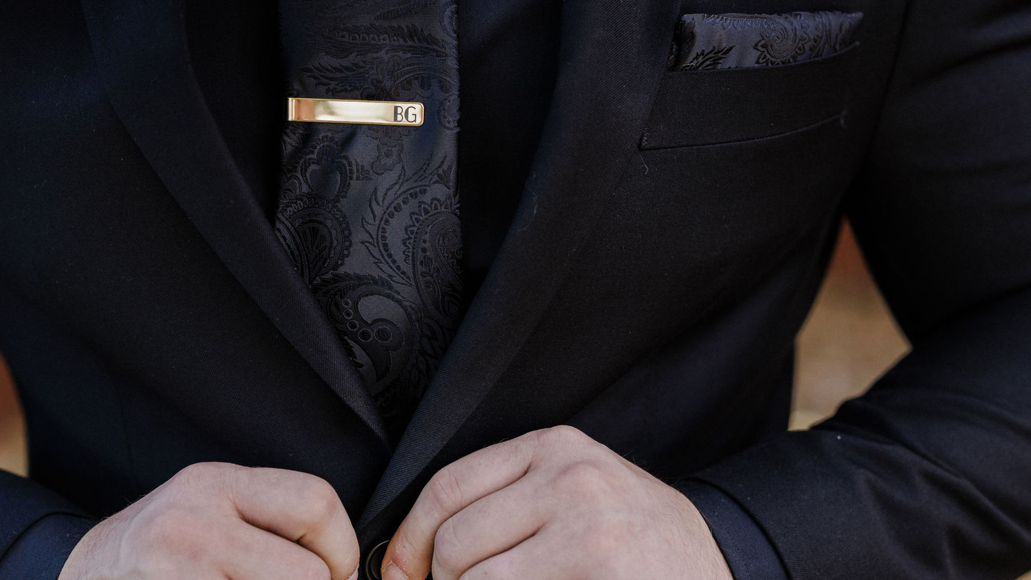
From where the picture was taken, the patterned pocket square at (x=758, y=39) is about 69 centimetres away.
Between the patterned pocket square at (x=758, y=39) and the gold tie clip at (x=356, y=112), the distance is 17 centimetres.
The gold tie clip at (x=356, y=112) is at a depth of 68 centimetres.
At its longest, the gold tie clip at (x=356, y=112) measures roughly 6 centimetres.
